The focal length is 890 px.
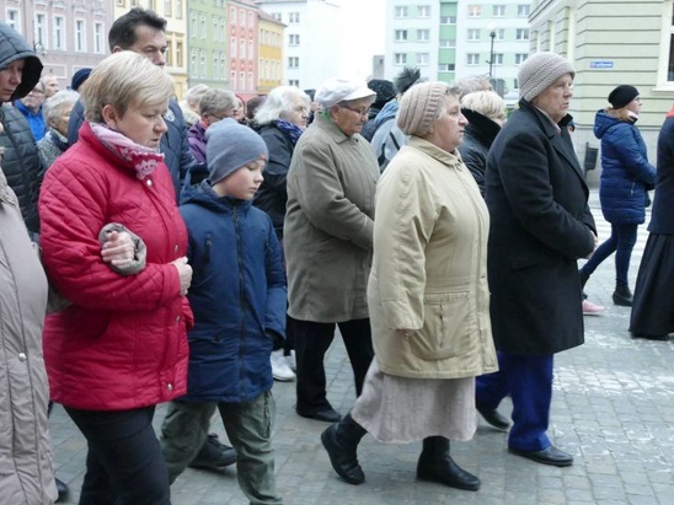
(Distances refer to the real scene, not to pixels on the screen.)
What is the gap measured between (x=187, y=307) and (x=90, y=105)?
0.78 metres

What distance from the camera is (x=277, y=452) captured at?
15.7 feet

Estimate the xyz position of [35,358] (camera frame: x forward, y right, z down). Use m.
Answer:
(2.36, -0.81, 0.28)

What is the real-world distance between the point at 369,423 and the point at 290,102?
8.76ft

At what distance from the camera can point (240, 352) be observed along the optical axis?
11.4ft

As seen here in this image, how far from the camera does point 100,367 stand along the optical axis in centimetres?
277

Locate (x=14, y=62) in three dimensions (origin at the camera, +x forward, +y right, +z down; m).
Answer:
(3.29, -1.21, -0.71)

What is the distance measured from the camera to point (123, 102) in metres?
2.84

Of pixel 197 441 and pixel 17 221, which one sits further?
pixel 197 441

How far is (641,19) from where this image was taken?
21579 millimetres

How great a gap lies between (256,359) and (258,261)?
389mm

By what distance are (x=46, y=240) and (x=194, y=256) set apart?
2.60 ft

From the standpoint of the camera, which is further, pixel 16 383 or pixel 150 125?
pixel 150 125

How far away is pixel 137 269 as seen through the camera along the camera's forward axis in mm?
2681

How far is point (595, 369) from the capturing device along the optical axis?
6.49 metres

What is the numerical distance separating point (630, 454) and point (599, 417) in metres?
0.61

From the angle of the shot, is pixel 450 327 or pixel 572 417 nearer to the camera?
pixel 450 327

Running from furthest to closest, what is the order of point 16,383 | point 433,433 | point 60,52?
point 60,52 → point 433,433 → point 16,383

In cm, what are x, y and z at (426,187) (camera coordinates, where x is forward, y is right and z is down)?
(392, 39, -28)

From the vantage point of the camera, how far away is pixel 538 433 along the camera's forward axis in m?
4.69

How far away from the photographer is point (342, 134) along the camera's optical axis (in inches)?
198

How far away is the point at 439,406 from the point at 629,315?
15.3 ft

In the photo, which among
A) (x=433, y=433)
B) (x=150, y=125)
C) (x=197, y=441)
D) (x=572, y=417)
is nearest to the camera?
(x=150, y=125)
